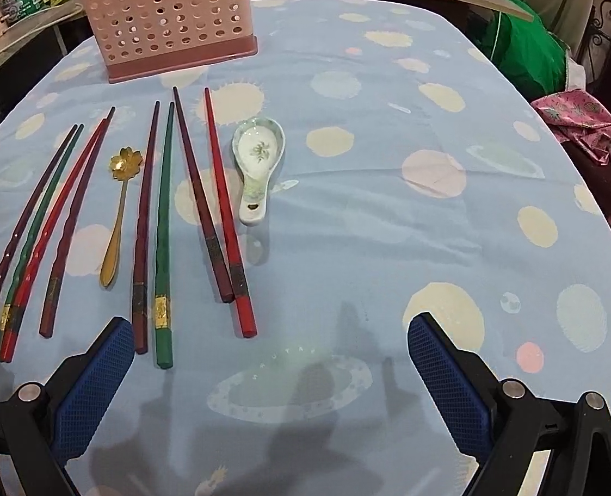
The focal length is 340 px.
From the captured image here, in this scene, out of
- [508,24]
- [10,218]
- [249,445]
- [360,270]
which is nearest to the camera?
[249,445]

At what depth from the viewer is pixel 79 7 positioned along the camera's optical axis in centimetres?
47.7

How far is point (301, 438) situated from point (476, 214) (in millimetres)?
169

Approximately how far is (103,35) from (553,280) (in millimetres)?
474

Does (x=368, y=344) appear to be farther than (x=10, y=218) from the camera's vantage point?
No

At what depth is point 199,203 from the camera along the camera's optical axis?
0.677 feet

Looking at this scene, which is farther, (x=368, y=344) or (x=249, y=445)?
(x=368, y=344)

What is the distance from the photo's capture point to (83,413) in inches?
2.61

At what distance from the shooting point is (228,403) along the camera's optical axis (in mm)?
142

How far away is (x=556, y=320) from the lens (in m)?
0.160

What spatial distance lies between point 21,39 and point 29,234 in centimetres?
48.2

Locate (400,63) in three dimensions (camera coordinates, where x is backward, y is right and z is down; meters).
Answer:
(-0.315, 0.107, -0.195)

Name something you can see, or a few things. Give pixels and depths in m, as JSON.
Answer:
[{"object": "white ceramic spoon", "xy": [257, 165], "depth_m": 0.225}, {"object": "pink perforated holder", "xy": [167, 7], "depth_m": 0.259}, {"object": "gold flower spoon", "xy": [119, 215], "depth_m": 0.206}]

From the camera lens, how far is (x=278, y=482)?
12.3cm

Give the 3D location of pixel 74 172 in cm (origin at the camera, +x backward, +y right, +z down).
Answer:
(-22.8, -19.1, -6.1)

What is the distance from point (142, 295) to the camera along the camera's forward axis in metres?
0.169

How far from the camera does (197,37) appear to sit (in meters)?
0.297

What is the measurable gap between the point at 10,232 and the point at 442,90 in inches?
16.20
